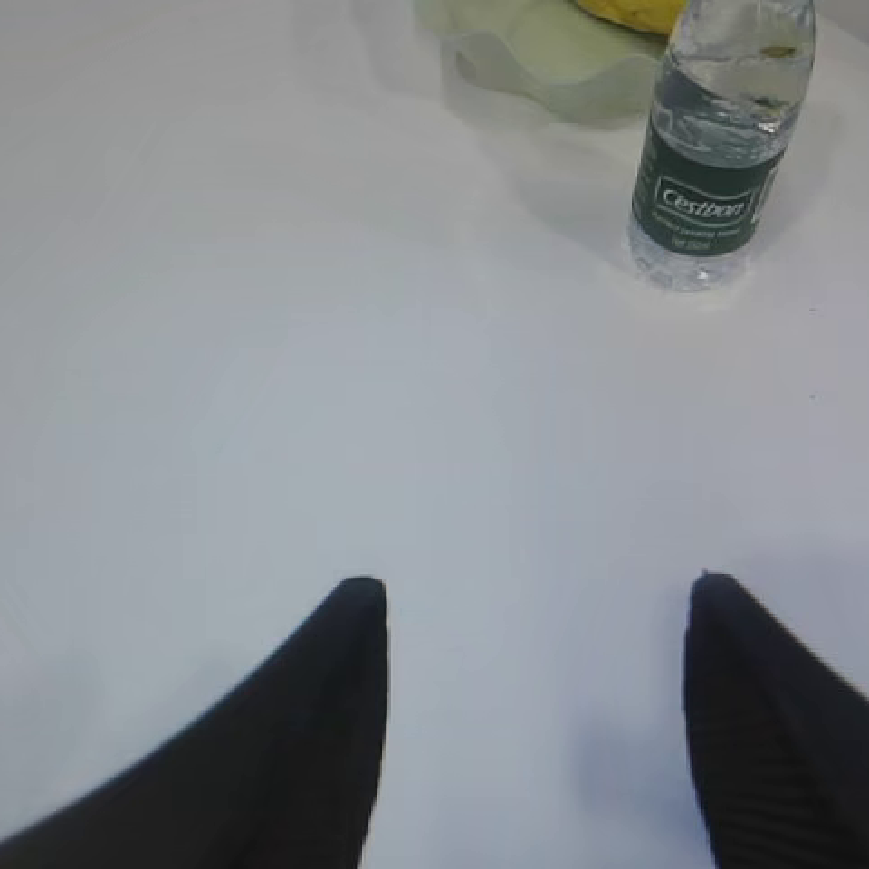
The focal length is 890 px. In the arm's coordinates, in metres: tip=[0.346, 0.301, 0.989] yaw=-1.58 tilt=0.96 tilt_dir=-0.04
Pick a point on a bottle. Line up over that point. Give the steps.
Bottle: pixel (739, 58)
Where the gripper would land: (498, 860)
Gap right in the picture ≈ 0.081 m
Gap up in the picture ≈ 0.254 m
Picture right, in the arm's axes = (cos(yaw), sin(yaw)) = (cos(-1.58), sin(-1.58)) = (-0.009, -1.000)
Picture up, in the arm's axes = (-sin(yaw), cos(yaw)) = (1.000, -0.009)
Move = gap right * picture right + gap up * picture up = 0.081 * (-0.009, -1.000) + 0.254 * (1.000, -0.009) = (0.253, -0.083) m
New position = tip + move = (0.346, 0.301) + (0.253, -0.083) = (0.599, 0.218) m
Distance to move = sqrt(0.253^2 + (-0.083)^2) = 0.266 m
Lined up before moving (within 0.02 m)? 0.266 >= 0.02, so no
